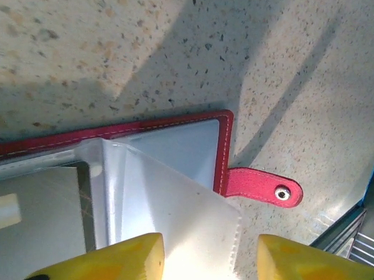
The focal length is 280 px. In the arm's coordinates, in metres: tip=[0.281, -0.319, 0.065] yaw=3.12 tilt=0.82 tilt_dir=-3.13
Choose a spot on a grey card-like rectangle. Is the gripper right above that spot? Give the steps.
Grey card-like rectangle: pixel (28, 218)
Spot straight below the gripper: (191, 235)
Offset right in the image ≈ -0.039 m
Offset up in the image ≈ 0.010 m
Image right, in the arm's axes = (cos(yaw), sin(yaw)) = (cos(3.12), sin(3.12)) = (-1.000, 0.022)
Image up, in the arm's axes = (-sin(yaw), cos(yaw)) = (-0.022, -1.000)
Move = offset right · image right + offset up · image up = -0.039 · (-1.000, 0.022) + 0.010 · (-0.022, -1.000) = (0.039, -0.011) m
New position = tip + move = (0.281, -0.319) + (0.039, -0.011) = (0.320, -0.330) m
Distance to move = √(0.039² + (-0.011)²) = 0.041 m
Lined up (within 0.02 m)? 0.041 ≥ 0.02, so no
